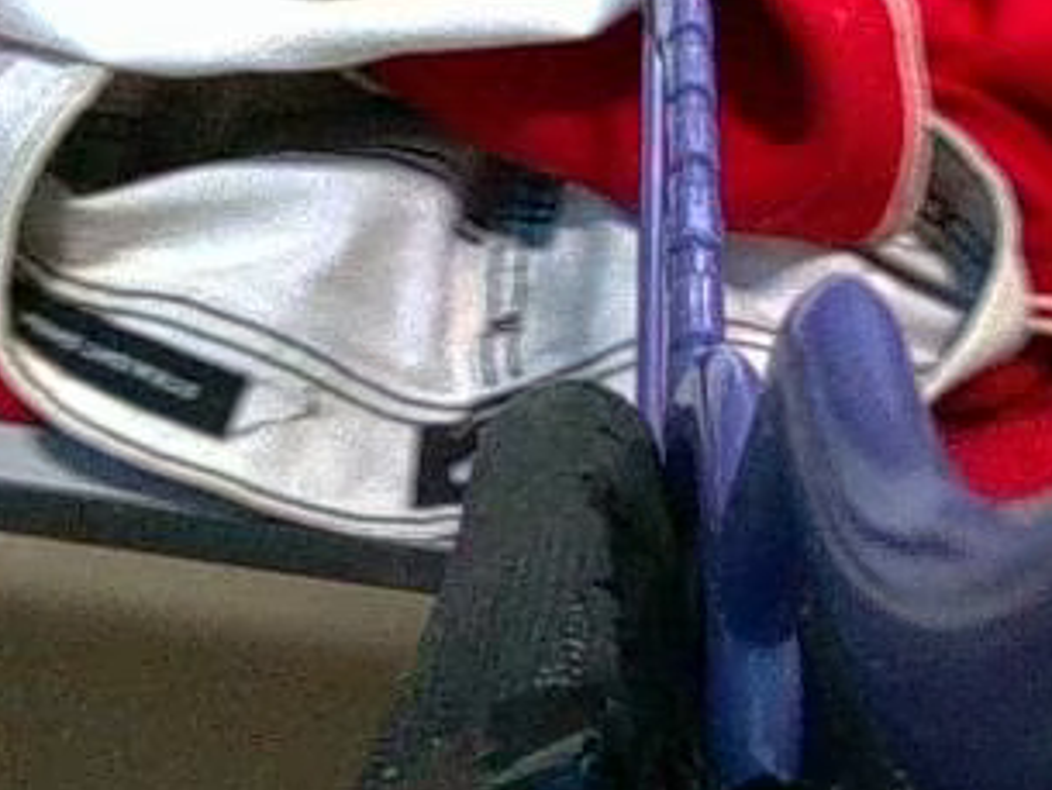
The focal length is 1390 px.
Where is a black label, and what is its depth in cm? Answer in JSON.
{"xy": [136, 367], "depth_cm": 27.5}
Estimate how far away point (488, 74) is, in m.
0.297
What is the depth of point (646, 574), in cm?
7.2
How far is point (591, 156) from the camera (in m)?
0.304
